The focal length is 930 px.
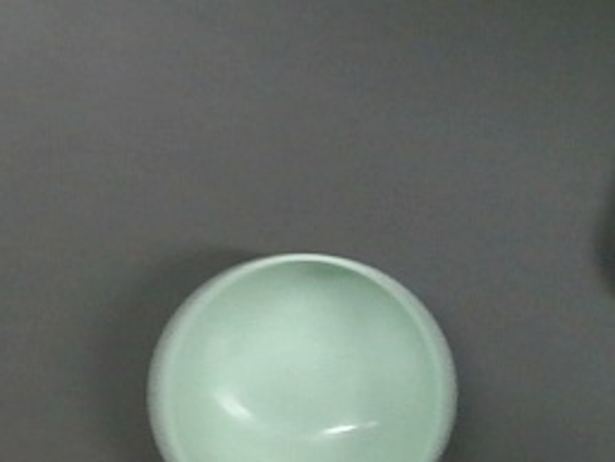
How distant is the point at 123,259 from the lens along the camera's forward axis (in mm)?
470

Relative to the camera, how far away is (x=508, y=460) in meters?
0.493

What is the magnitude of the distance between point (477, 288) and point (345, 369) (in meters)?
0.078

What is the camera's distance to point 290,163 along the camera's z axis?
0.474 m

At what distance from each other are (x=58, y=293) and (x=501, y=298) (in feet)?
0.737

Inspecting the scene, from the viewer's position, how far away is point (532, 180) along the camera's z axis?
0.484m

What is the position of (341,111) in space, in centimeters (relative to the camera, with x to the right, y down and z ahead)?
(1.5, -5.8, 47.4)

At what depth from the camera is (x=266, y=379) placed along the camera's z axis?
469mm

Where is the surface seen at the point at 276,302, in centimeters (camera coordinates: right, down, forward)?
(-1.6, 3.6, 46.3)

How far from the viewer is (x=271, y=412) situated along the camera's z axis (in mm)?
469

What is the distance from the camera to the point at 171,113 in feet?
1.534

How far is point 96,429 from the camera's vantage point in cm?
47.5

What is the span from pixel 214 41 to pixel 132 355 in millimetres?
163

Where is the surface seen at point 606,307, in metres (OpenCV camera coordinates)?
(0.147, 0.040, 0.491)

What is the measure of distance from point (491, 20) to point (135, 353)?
23.9 cm

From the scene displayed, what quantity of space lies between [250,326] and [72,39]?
0.551 ft

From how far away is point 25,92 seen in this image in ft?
1.511

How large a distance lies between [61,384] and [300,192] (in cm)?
15.9
